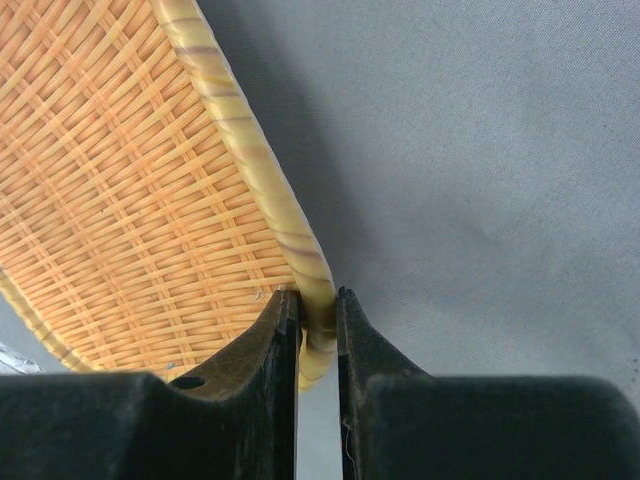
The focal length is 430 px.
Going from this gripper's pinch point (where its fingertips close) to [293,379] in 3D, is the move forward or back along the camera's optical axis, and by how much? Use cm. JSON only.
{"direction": "back", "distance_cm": 4.3}

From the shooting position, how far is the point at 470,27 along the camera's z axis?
0.413 ft

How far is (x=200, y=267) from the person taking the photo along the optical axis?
0.599ft

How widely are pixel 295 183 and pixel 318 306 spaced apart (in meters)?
0.055

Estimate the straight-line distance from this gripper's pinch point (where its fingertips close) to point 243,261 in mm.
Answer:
41

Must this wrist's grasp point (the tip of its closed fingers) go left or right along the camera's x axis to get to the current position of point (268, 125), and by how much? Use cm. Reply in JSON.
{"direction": "left", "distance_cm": 1.9}

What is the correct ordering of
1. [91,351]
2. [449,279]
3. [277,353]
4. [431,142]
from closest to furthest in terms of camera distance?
[277,353] < [431,142] < [449,279] < [91,351]

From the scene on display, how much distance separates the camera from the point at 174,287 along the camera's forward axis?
19.2 centimetres

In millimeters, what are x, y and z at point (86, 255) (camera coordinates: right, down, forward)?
(-107, 7, 202)

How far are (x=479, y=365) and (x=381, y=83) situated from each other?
12.1cm

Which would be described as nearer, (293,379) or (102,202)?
(293,379)

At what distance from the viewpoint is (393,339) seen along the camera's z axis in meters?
0.189

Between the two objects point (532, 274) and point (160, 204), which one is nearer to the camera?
point (532, 274)

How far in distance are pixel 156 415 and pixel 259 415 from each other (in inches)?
1.19

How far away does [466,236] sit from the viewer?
6.16 inches

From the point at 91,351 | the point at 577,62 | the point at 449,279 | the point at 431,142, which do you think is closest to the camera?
the point at 577,62

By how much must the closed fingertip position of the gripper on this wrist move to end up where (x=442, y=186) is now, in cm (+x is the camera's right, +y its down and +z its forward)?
(4.3, -3.8, 0.2)

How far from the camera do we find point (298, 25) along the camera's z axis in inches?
5.60

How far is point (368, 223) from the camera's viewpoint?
167 mm

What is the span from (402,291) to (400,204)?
0.038m

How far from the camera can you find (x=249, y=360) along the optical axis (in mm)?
85

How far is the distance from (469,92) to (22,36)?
0.161 meters

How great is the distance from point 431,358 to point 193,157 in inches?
5.04

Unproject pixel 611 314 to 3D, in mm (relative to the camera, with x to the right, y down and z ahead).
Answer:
(104, 27, 150)

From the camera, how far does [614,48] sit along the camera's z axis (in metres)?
0.116

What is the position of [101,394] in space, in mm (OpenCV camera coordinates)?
(-17, 12, 33)

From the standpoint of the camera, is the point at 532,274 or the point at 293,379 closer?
the point at 293,379
